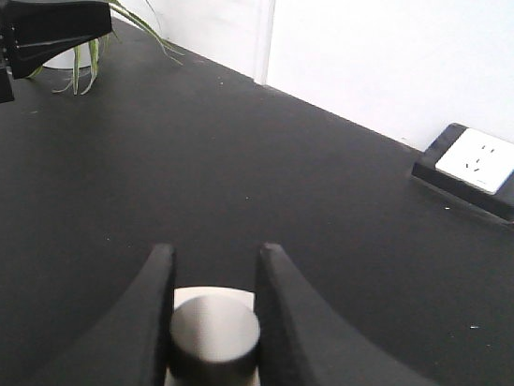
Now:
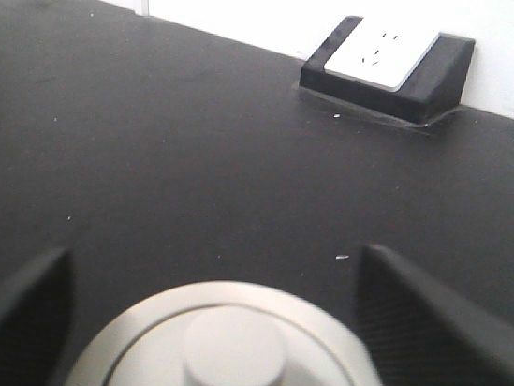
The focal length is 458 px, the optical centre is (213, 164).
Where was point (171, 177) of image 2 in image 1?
[347, 255]
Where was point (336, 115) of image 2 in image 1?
[446, 207]
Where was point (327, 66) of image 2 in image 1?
[437, 166]
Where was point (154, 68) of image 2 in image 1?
[294, 148]
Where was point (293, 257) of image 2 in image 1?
[444, 323]
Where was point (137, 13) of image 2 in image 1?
[256, 82]
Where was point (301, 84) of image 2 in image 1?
[414, 174]
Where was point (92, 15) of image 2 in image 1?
[221, 82]
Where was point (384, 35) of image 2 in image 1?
[483, 147]
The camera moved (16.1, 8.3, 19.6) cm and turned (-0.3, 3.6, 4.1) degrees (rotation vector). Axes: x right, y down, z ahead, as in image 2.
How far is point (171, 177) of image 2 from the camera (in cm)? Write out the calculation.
In image 1: (347, 255)
Lens distortion: small
With the camera's turn undone = (347, 255) rotated by (0.3, -3.6, -4.1) degrees = (322, 242)
Shift in x = 322 − 171 = 151 px
Pixels from centre = 322 − 213 = 109 px
Depth = (focal length × move right − pixels from centre × move ahead) / shift = (458 × 16.1 − 109 × 19.6) / 151 = (7373.8 − 2136.4) / 151 = 5237.4 / 151 = 34.7 cm
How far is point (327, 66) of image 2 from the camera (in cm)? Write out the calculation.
In image 1: (437, 166)
Lens distortion: small
With the camera's turn undone = (437, 166) rotated by (0.3, -3.6, -4.1) degrees = (402, 149)
Shift in y = 149 − 66 = 83 px
Pixels from centre = 149 − 164 = -15 px
Depth = (focal length × move down − pixels from centre × move ahead) / shift = (458 × 8.3 − (-15) × 19.6) / 83 = (3801.4 − (-294)) / 83 = 4095.4 / 83 = 49.3 cm
